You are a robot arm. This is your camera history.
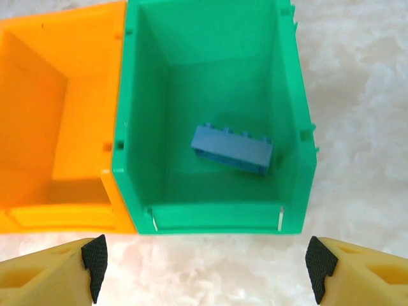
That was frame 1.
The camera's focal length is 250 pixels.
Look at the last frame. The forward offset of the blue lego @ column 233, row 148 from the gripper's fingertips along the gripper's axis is 10.8 cm.
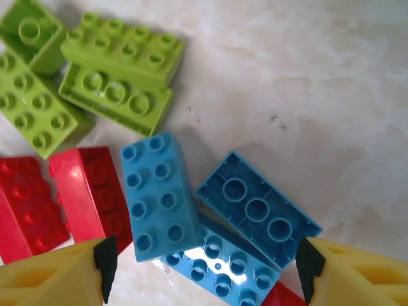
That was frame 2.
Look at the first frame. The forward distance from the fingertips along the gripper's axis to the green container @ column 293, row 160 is 7.0 cm.
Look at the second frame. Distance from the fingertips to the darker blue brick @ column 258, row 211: 5.5 cm.
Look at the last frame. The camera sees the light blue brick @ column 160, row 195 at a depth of 12.9 cm.
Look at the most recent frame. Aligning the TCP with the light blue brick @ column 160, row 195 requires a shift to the left.
